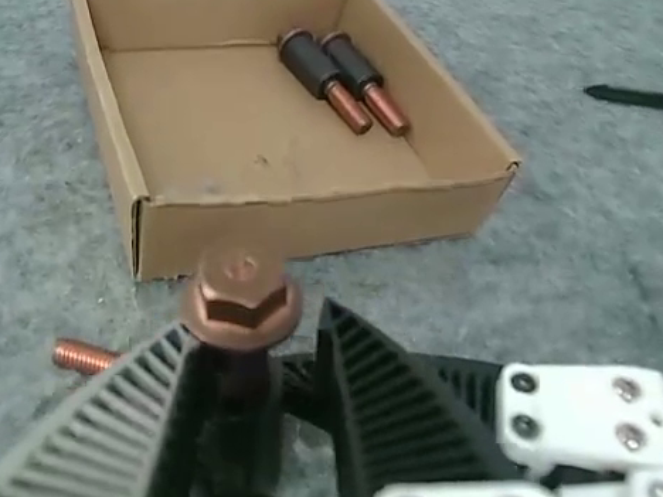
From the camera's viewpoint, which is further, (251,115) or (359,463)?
(251,115)

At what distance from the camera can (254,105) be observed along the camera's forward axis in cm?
36.2

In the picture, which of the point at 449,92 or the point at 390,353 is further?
the point at 449,92

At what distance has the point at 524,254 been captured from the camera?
0.329m

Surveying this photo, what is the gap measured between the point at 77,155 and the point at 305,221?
125 mm

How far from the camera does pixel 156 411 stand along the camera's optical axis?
0.094m

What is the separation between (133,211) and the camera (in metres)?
0.234

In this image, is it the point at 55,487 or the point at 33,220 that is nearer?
the point at 55,487

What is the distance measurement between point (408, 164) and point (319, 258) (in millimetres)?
95

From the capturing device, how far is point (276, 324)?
0.116 metres

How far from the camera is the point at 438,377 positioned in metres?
0.104

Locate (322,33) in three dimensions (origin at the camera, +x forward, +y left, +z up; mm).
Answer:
(412, 6, 140)

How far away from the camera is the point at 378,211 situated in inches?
10.99

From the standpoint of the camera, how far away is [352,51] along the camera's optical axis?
380mm

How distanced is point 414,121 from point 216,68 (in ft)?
0.398

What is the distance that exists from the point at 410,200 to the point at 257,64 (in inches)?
6.38

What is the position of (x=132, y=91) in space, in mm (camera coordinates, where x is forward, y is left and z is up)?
(344, 110, 87)

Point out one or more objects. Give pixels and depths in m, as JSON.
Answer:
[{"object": "copper hex-head bolt", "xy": [245, 300], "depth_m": 0.109}]
